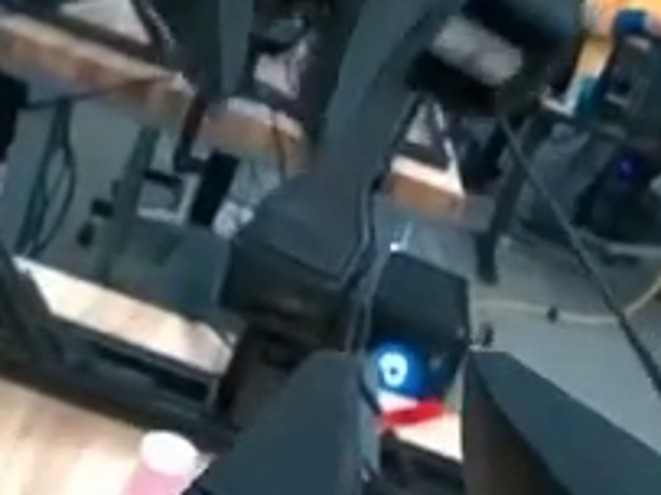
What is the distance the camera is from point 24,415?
62.0 cm

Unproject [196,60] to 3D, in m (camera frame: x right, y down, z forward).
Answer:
(-0.034, -0.047, 0.265)

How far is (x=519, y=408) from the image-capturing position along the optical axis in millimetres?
92

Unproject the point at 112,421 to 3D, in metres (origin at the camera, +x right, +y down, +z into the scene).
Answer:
(-0.133, 0.106, 0.647)

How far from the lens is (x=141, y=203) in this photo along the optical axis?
8.374 ft

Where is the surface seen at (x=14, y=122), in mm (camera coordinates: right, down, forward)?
(-493, -197, 1643)

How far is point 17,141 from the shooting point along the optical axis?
1641 mm

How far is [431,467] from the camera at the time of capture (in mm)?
697

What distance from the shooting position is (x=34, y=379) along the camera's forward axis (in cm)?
64.6

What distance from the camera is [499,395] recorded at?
0.096m

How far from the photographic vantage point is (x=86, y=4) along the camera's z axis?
1845 mm

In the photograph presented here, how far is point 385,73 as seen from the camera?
326 mm
